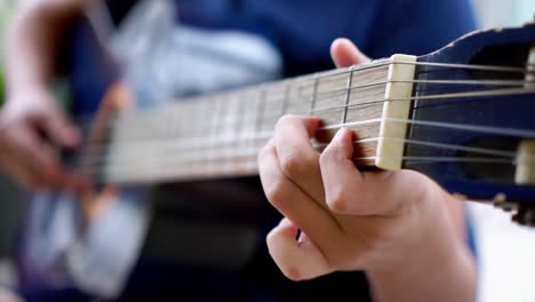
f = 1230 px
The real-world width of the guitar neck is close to forty-nine millimetres.
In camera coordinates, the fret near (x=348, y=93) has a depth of five hundred forty-five millimetres.
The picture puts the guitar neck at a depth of six hundred seventy-five millimetres.
